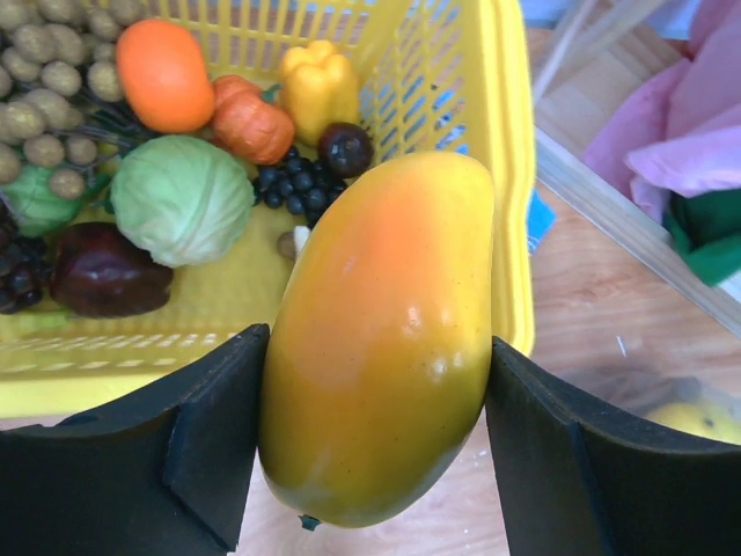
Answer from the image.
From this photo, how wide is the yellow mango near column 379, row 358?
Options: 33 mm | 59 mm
59 mm
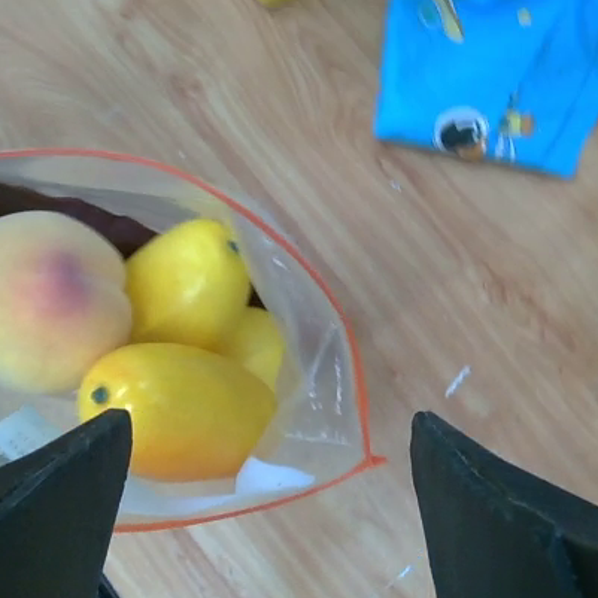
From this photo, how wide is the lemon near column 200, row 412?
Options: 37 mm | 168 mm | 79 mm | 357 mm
79 mm
